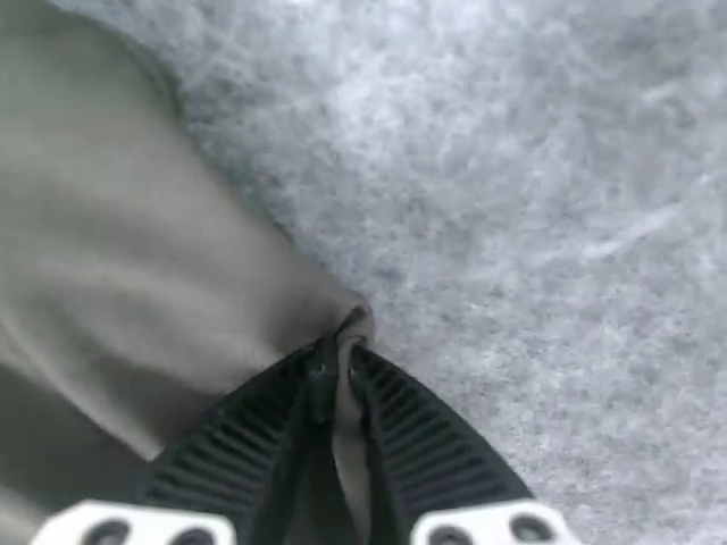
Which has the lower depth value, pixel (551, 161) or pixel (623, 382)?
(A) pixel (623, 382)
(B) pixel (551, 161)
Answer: (B) pixel (551, 161)
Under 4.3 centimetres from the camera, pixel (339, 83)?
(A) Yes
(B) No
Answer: (B) No
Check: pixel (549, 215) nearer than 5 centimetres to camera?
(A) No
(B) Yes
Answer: (A) No
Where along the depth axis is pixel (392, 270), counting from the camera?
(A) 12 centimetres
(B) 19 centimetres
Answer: (A) 12 centimetres
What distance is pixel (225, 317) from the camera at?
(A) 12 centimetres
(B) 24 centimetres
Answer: (A) 12 centimetres
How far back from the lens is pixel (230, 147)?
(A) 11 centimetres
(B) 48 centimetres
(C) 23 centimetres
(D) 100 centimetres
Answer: (A) 11 centimetres
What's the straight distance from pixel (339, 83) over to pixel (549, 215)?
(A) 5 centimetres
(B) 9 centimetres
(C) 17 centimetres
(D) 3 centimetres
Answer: (A) 5 centimetres
